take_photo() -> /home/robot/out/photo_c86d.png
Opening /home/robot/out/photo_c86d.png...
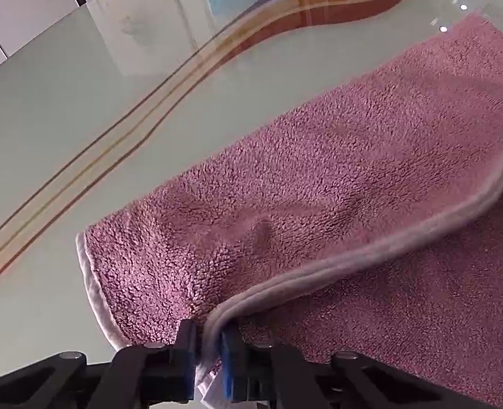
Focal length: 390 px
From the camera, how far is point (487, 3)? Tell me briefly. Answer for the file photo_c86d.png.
Around 12.7 inches.
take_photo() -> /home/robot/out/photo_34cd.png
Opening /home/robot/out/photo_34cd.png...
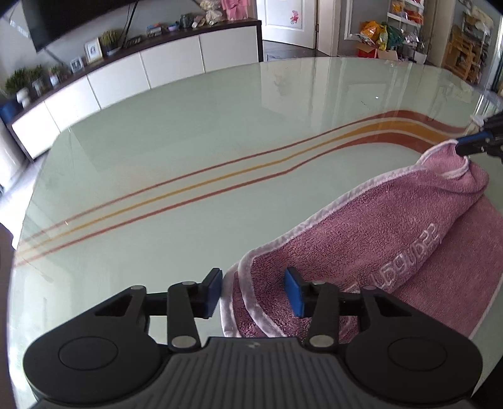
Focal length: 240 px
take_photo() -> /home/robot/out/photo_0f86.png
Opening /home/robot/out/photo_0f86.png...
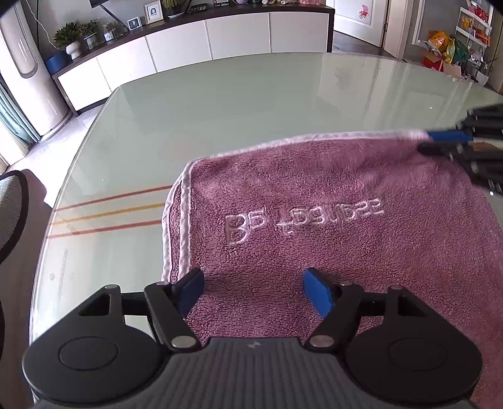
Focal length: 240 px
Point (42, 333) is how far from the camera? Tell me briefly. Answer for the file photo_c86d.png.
The depth is 7.6 inches.
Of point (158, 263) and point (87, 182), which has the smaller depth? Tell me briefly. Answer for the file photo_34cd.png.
The nearer one is point (158, 263).
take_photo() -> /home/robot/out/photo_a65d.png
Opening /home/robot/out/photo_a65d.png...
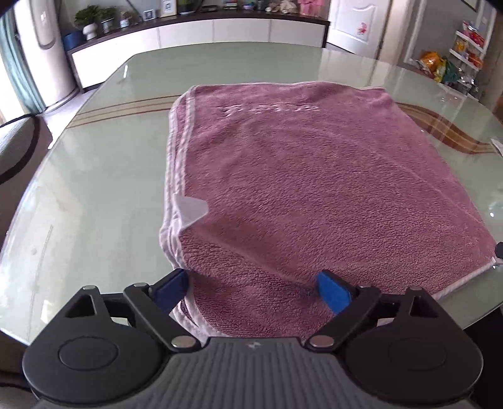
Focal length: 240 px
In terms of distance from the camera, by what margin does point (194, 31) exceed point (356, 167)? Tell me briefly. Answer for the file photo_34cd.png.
by 32.9 inches
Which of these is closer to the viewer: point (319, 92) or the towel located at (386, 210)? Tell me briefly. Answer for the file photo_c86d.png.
It's the towel located at (386, 210).
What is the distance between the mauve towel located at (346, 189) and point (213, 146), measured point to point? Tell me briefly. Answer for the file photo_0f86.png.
My estimate is 5.4 inches.
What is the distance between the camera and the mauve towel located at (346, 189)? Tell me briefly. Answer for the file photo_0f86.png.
The mauve towel located at (346, 189) sits about 7.2 inches away.
